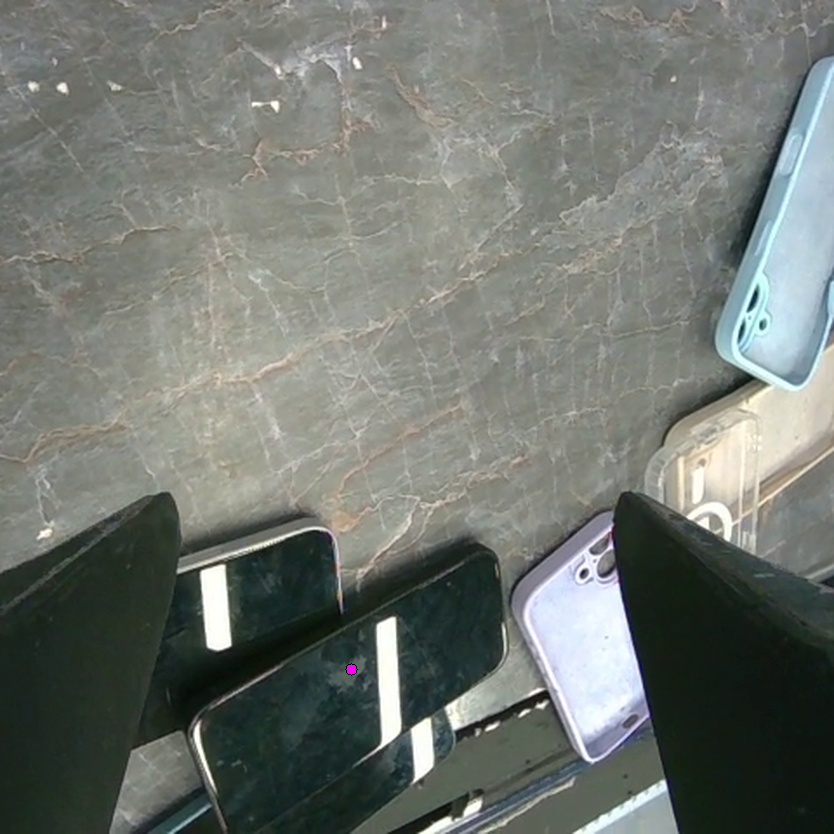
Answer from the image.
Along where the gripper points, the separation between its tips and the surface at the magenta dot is 33 millimetres.
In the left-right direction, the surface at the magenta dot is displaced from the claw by 19 millimetres left.
